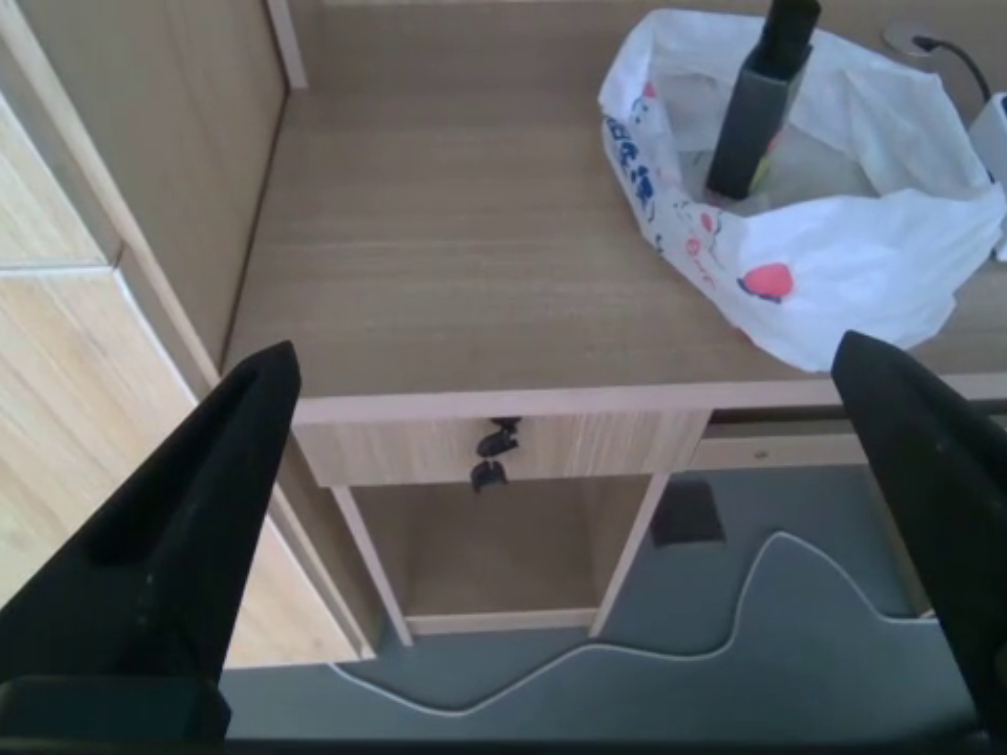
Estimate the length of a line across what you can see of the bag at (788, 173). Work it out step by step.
Physical size ≈ 28.6 cm
Endpoints: (614, 58), (961, 287)
Size in the image = √((961 - 614)² + (287 - 58)²) = 416 px
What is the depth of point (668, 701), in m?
0.98
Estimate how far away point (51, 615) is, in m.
0.07
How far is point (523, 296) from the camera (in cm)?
47.6
